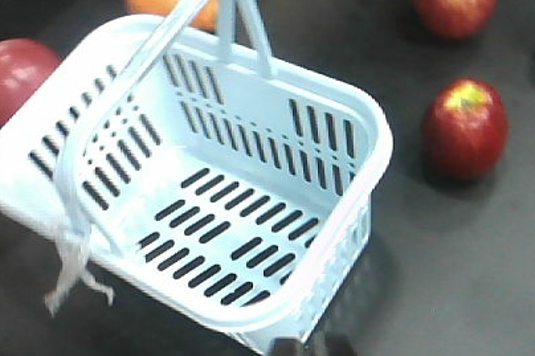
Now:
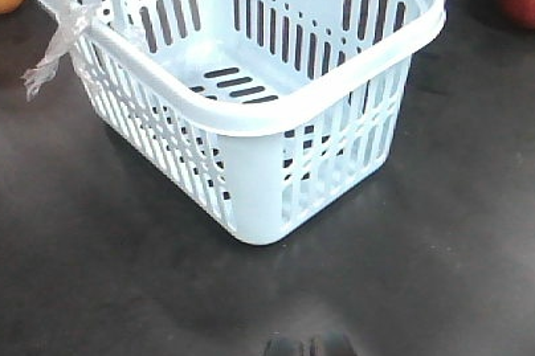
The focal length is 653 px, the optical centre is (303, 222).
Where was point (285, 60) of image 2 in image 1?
[249, 155]
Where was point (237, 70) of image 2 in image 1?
[208, 170]
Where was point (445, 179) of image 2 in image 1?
[425, 233]
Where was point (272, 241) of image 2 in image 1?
hidden
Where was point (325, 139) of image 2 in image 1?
hidden
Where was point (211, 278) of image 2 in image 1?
out of view
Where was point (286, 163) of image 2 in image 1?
hidden
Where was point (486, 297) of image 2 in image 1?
[490, 345]
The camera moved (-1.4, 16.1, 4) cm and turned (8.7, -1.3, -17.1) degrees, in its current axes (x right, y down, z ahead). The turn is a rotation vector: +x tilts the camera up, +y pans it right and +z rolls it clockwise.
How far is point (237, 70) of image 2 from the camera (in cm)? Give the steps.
In image 1: (208, 170)
Lens distortion: small
Without the rotation = (208, 170) rotated by (-8.7, 1.3, 17.1) degrees = (228, 245)
Parallax in y = 245 - 70 = 175 px
Pixels from centre = 245 - 222 = 23 px
Depth = (focal length * move down - pixels from centre * move ahead) / parallax = (653 * 16.1 - 23 * 4) / 175 = (10513.3 - 92) / 175 = 10421.3 / 175 = 59.6 cm
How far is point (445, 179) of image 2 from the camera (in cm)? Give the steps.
In image 1: (425, 233)
Lens distortion: small
Without the rotation = (425, 233) rotated by (-8.7, 1.3, 17.1) degrees = (419, 371)
Parallax in y = 371 - 179 = 192 px
Pixels from centre = 371 - 222 = 149 px
Depth = (focal length * move down - pixels from centre * move ahead) / parallax = (653 * 16.1 - 149 * 4) / 192 = (10513.3 - 596) / 192 = 9917.3 / 192 = 51.7 cm
